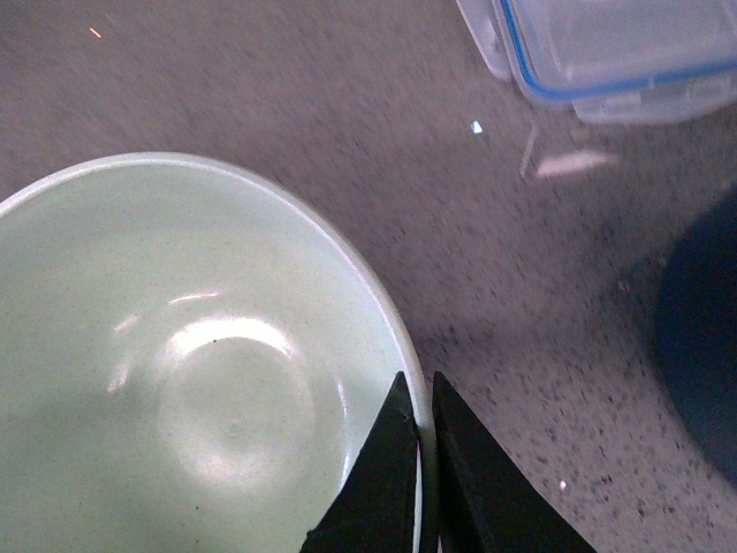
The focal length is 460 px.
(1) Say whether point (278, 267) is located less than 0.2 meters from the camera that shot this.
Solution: yep
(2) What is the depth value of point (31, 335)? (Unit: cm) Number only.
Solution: 13.3
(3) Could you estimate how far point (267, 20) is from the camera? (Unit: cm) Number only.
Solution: 28.1
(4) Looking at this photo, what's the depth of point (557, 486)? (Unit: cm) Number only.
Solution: 17.9
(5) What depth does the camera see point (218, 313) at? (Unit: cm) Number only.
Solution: 14.8
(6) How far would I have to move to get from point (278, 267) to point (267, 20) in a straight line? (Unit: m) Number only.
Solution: 0.219
